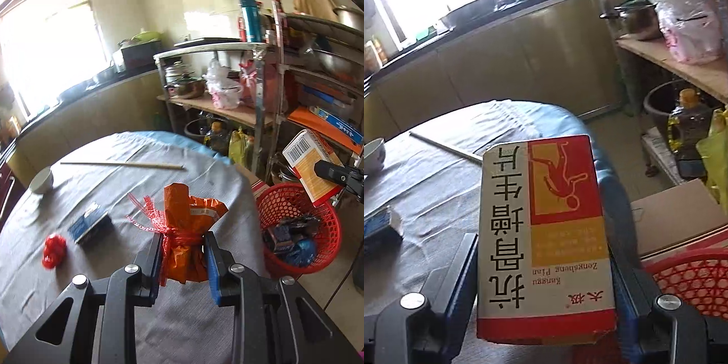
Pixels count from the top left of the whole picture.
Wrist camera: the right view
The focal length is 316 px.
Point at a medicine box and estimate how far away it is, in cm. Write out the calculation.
Location: (547, 238)
Edges: (479, 239), (607, 239)
Apparent span = 607 - 479 = 128 px
Real span ≈ 4.3 cm
Distance = focal length * real span / apparent span = 316 * 4.3 / 128 = 10.6 cm
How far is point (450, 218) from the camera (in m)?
0.429
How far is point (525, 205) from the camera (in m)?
0.111
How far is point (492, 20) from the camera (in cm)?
148.5
